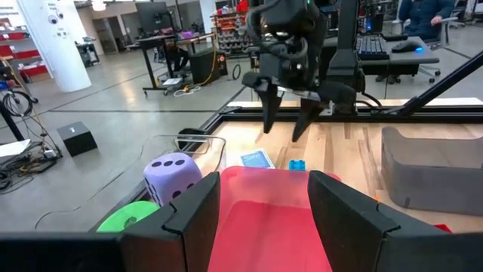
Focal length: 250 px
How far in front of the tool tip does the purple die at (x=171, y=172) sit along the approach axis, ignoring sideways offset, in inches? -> ~10.1in
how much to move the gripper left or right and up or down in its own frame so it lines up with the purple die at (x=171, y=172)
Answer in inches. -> left by 5.0in, down by 5.2in
